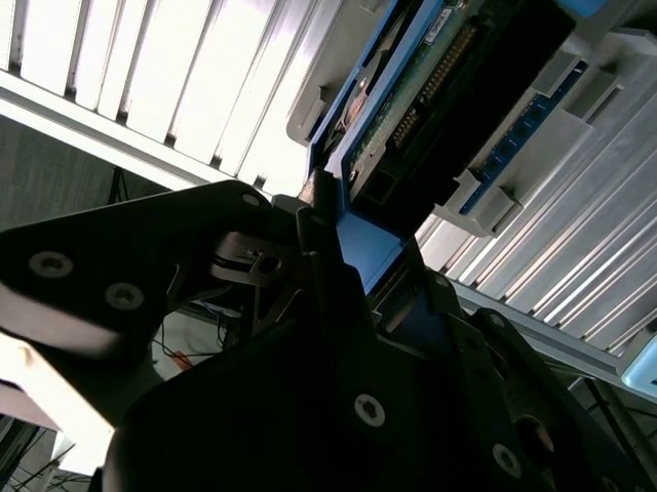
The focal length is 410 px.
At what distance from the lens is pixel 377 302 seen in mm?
136

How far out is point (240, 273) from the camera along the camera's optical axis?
0.350 feet

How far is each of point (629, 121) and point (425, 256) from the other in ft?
0.652

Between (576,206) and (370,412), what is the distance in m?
0.377

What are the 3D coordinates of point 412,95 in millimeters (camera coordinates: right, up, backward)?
(24, 42, -115)

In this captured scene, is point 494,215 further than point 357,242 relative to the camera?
Yes

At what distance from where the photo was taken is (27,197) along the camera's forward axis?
4.073ft

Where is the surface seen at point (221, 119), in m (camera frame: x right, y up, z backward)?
(-0.085, 0.099, -0.323)

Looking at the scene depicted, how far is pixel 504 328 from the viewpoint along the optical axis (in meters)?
0.115

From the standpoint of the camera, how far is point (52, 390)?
65 mm

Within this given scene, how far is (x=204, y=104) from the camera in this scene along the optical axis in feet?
1.039

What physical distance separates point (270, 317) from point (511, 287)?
0.378 metres

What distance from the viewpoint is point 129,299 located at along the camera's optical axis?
69mm

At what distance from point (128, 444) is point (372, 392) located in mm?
37

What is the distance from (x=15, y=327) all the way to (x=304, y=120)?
0.272 metres

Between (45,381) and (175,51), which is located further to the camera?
(175,51)

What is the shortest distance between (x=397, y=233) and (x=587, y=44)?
12.3cm

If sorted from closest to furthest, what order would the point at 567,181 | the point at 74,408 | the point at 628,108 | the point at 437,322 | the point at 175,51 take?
the point at 74,408
the point at 437,322
the point at 175,51
the point at 628,108
the point at 567,181

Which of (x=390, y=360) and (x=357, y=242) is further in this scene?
(x=357, y=242)

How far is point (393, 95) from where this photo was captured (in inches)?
5.28

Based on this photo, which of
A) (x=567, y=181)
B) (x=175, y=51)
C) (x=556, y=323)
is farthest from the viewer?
(x=556, y=323)

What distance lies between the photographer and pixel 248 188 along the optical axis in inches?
4.42

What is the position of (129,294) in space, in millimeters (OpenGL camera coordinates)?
(-34, -9, -70)
